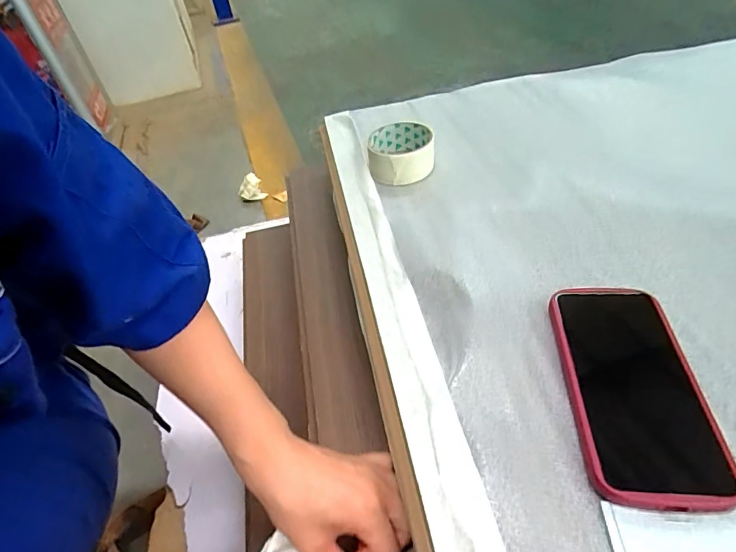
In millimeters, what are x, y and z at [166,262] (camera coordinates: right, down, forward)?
(-135, -9, 305)

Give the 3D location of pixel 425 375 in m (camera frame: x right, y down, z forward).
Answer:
(0.044, 0.076, 0.350)

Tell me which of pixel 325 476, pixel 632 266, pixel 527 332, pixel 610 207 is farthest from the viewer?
pixel 610 207

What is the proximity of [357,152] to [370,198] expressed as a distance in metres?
0.136

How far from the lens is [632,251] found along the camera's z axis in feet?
1.380

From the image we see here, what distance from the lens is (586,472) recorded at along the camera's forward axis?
28.4 cm

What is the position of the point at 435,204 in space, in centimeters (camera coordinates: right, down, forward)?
(7.4, -7.8, 49.6)

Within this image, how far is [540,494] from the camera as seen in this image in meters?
0.279

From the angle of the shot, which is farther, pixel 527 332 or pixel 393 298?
pixel 393 298

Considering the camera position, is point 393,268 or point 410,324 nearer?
point 410,324

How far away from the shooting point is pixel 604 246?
428 millimetres

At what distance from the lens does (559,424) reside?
0.310 m

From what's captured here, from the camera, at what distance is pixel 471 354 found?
1.140ft

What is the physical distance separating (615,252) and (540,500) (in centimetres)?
24.8

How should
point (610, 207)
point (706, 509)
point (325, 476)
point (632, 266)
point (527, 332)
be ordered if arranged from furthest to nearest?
point (610, 207)
point (632, 266)
point (527, 332)
point (325, 476)
point (706, 509)

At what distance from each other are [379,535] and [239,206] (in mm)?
1253

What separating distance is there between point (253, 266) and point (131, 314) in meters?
0.491

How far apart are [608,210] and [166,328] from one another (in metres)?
0.426

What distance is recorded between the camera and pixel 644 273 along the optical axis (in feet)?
1.309

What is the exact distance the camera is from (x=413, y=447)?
0.312 meters

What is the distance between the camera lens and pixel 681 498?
0.260 meters

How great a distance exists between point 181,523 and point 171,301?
14.76 inches
